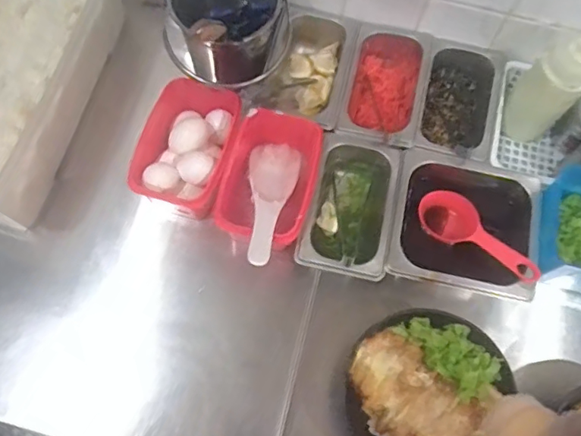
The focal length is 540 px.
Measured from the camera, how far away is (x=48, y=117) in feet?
2.03

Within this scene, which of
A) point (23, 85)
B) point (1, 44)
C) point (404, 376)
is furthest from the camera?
point (1, 44)

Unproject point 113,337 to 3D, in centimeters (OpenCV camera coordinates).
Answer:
(-21.8, 14.7, 66.2)

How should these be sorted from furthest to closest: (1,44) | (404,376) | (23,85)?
(1,44), (23,85), (404,376)

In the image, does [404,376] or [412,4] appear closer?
[404,376]

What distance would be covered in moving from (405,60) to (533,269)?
1.081 ft

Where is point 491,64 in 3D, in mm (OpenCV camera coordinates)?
(264, -202, 707)

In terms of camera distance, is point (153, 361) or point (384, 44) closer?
point (153, 361)

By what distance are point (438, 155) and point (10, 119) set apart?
510 mm

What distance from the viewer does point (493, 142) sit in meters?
0.68

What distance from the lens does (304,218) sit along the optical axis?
2.055ft

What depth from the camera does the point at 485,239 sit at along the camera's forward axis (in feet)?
2.08

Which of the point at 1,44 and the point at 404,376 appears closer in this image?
the point at 404,376

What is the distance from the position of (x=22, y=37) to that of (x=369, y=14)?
1.467 ft

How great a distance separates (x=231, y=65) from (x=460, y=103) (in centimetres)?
32.3

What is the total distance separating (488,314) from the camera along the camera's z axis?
734mm

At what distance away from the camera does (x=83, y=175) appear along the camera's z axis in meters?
0.77

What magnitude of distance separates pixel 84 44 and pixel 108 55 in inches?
3.66

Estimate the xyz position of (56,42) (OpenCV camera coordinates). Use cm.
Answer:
(-27.8, -20.8, 63.8)

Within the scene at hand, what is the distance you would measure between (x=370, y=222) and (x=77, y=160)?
0.41 metres

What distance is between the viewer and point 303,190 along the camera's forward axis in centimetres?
63.6

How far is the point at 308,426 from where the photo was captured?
62.6 centimetres

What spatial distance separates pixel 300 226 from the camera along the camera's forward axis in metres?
0.62
